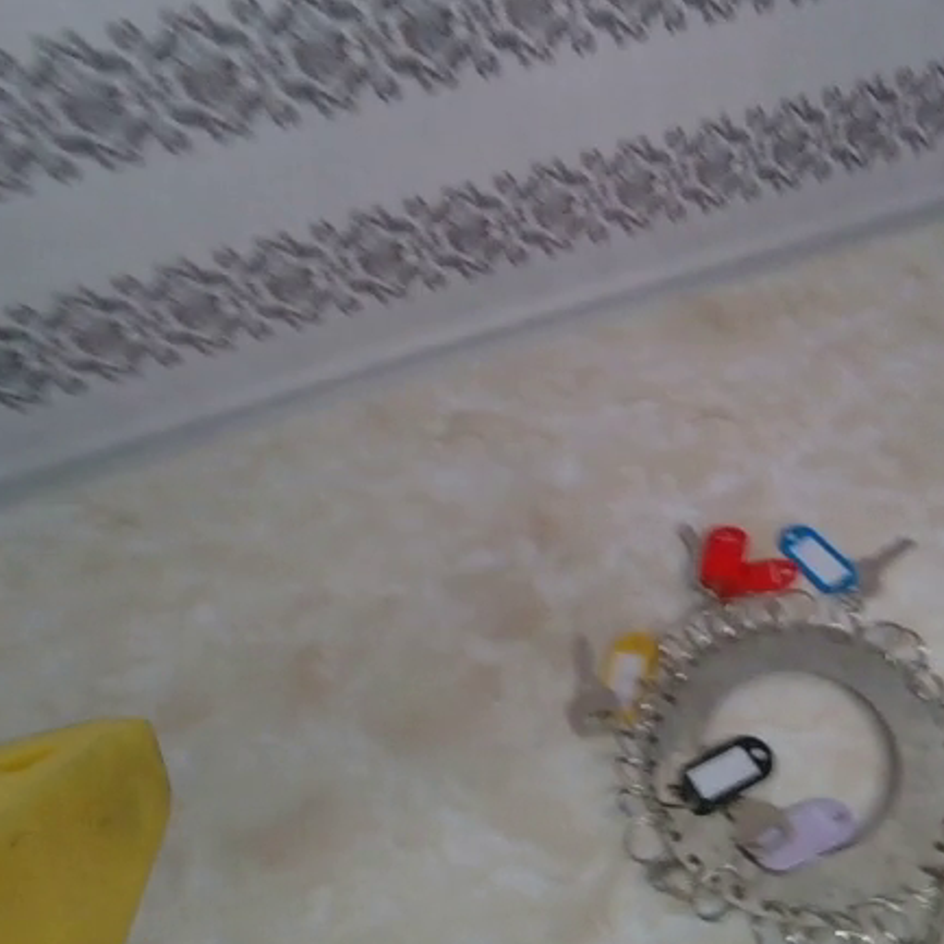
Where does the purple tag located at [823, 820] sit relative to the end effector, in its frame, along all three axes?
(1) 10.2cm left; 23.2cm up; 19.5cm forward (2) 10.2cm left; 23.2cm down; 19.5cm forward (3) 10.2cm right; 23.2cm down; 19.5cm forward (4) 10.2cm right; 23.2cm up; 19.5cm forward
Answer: 3
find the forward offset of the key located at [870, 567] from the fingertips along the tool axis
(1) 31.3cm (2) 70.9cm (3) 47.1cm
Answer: 1
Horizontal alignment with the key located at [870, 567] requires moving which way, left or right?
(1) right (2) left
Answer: 1
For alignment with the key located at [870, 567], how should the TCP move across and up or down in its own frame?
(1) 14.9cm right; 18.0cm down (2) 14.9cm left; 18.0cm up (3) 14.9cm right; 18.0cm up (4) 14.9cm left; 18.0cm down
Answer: 1
